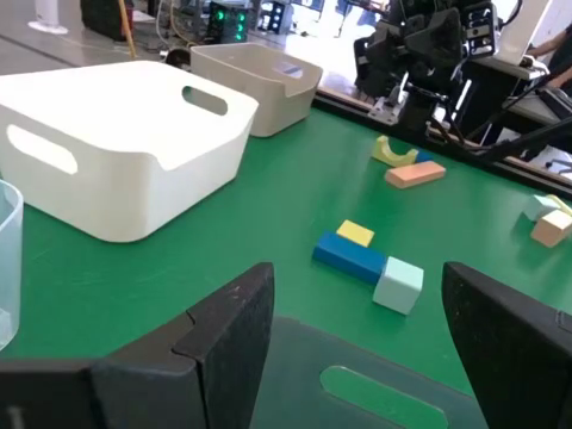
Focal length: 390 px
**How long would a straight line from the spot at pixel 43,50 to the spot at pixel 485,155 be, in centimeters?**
I'd say 348.4 centimeters.

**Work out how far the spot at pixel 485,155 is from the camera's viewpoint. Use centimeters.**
Estimated at 65.2 centimeters.

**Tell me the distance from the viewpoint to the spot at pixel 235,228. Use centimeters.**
I'd estimate 34.7 centimeters.

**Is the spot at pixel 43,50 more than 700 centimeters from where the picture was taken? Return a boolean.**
false

